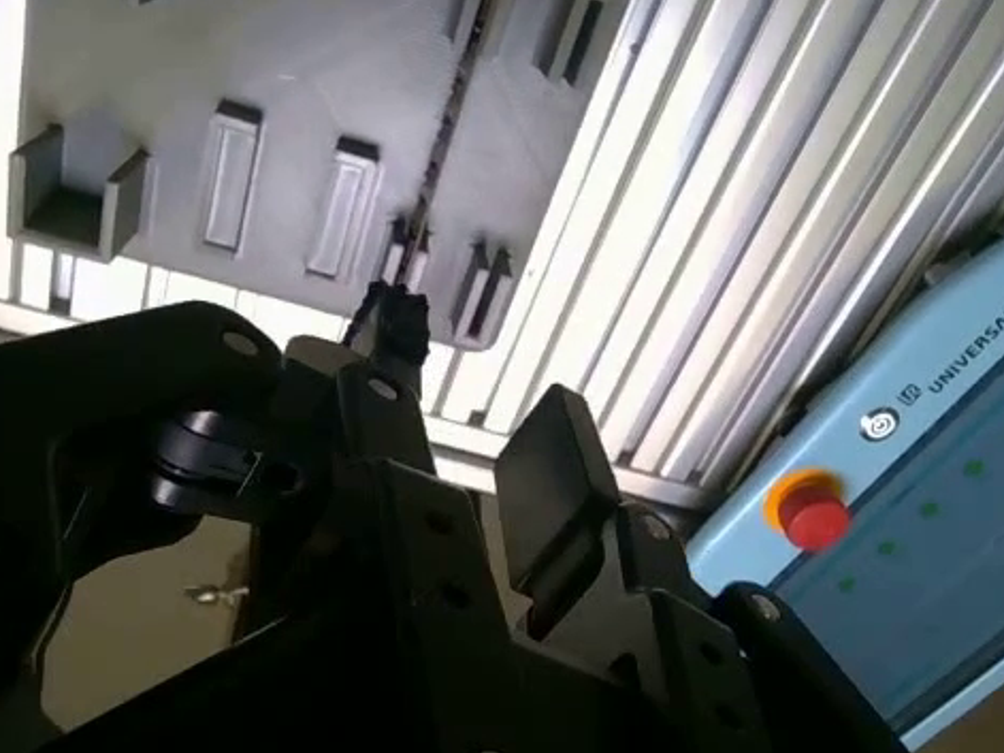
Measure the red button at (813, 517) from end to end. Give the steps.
Actual size ~ 3.1 cm
Edge pixels: (794, 488), (832, 545)
Apparent size = sqrt((832 - 794)**2 + (545 - 488)**2) = 69 px
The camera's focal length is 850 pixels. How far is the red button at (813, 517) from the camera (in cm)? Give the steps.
Distance from the camera = focal length * actual size / apparent size = 850 * 3.1 / 69 = 38.2 cm
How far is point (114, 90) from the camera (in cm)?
32.0
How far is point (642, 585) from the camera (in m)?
0.105
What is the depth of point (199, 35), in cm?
30.9
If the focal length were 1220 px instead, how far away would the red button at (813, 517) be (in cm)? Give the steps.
Distance from the camera = focal length * actual size / apparent size = 1220 * 3.1 / 69 = 54.8 cm
